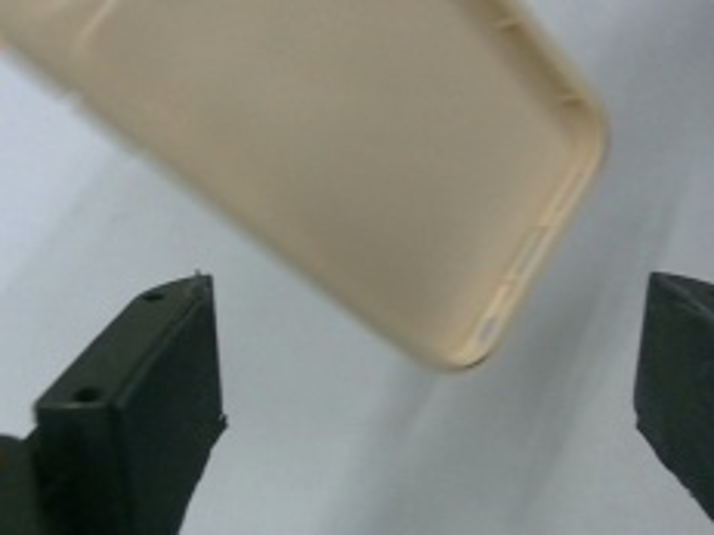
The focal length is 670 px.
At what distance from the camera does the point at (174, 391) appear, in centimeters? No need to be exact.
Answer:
8 cm
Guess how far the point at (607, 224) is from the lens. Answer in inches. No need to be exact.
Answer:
9 in
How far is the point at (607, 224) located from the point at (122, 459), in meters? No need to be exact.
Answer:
0.20 m
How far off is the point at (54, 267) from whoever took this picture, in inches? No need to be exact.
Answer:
11 in
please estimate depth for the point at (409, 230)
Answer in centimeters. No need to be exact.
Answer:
17 cm
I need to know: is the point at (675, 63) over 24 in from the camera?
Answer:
no
